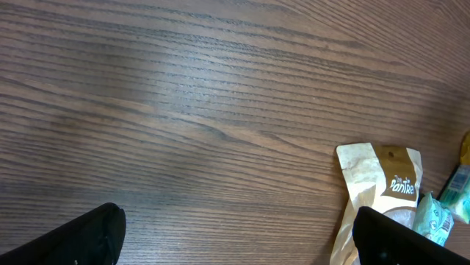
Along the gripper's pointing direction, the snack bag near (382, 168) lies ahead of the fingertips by fifteen centimetres.
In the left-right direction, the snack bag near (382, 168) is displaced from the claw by sixteen centimetres to the right.
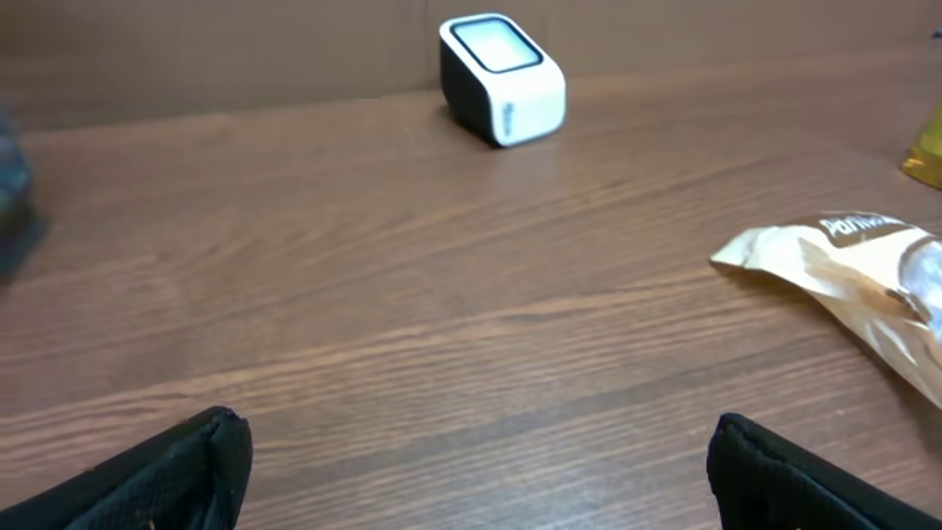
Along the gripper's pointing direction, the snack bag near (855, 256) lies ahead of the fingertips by nineteen centimetres.
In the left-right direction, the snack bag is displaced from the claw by twenty-three centimetres to the right.
